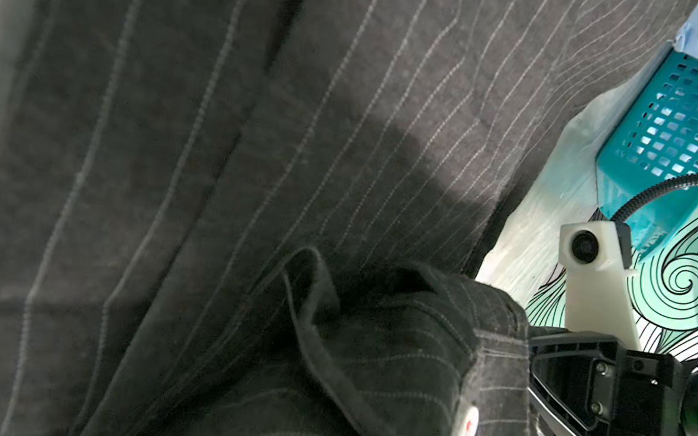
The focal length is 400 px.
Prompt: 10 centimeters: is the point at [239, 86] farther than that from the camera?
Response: Nope.

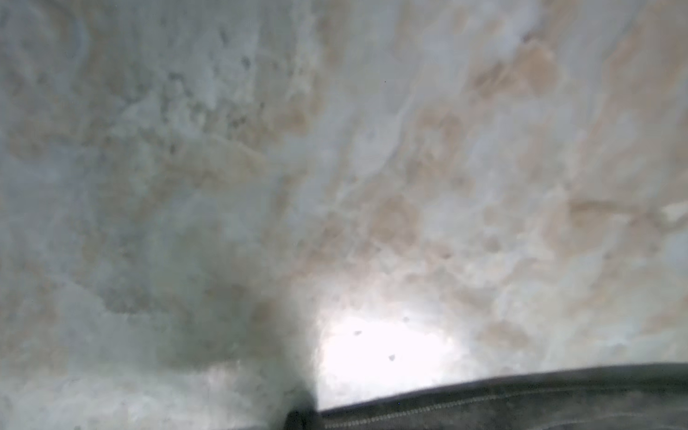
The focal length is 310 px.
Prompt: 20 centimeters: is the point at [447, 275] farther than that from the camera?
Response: Nope.

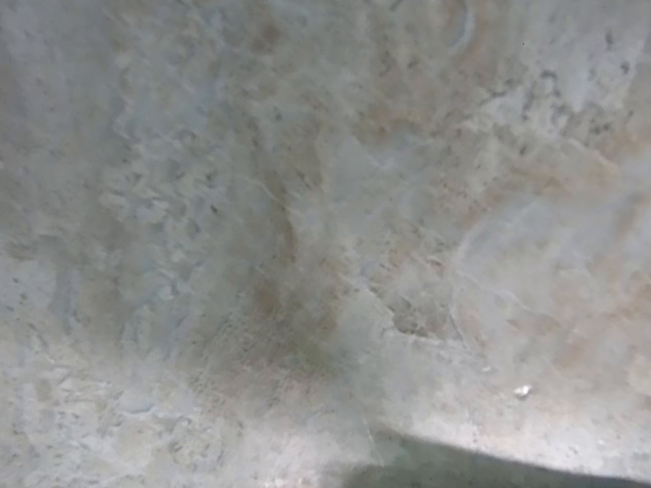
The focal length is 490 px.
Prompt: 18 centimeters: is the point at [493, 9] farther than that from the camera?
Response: Nope.

